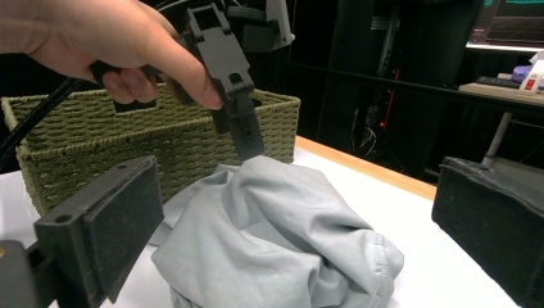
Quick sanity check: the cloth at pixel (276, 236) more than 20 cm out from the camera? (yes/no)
yes
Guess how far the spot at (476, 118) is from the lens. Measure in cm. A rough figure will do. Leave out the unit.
164
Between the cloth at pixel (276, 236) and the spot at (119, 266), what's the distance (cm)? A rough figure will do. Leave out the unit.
20
